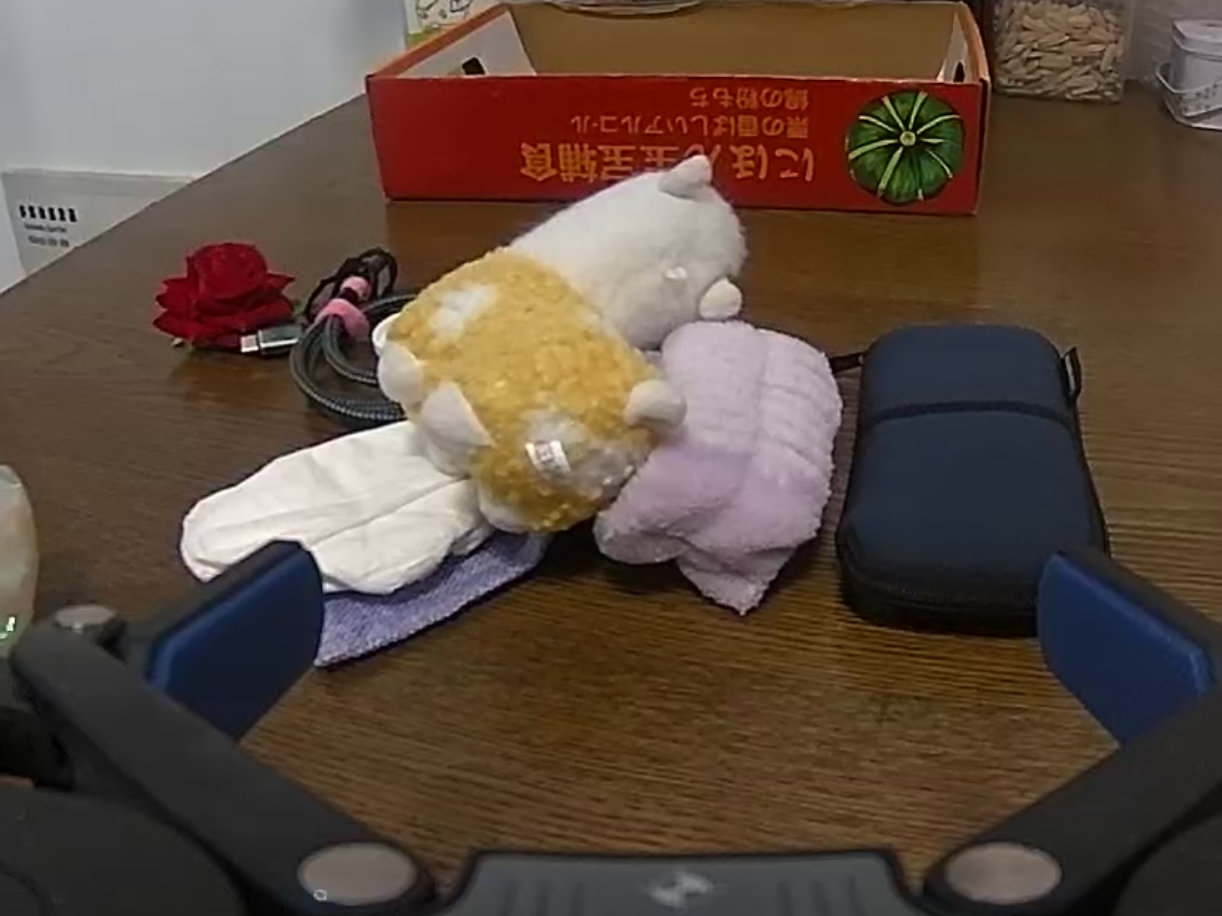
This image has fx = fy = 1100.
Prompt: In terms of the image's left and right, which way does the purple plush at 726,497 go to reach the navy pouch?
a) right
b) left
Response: a

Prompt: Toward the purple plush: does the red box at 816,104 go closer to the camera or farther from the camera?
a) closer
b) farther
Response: a

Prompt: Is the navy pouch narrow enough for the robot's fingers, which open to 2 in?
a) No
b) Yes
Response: a

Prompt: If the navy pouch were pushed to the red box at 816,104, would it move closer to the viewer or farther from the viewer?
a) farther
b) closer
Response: a

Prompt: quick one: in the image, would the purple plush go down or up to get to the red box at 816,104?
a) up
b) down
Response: a

